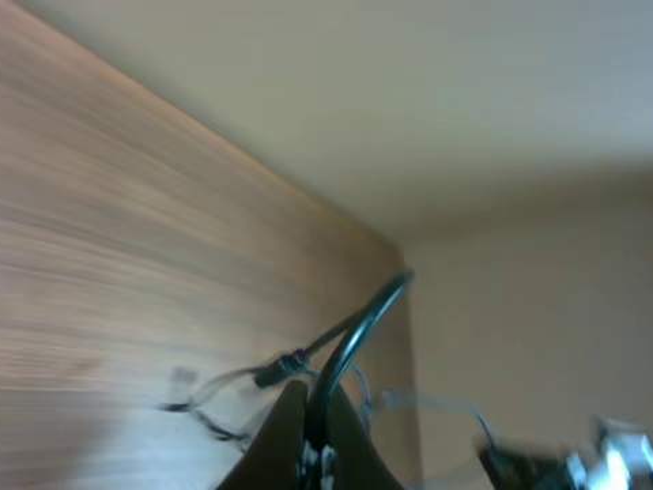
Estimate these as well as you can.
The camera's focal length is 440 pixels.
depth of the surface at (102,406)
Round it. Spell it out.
Forty-four centimetres.

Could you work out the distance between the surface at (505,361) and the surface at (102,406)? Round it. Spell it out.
Eighty-one centimetres.

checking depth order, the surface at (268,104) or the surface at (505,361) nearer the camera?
The surface at (268,104).

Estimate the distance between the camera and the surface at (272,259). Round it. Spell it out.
Seventy-two centimetres.

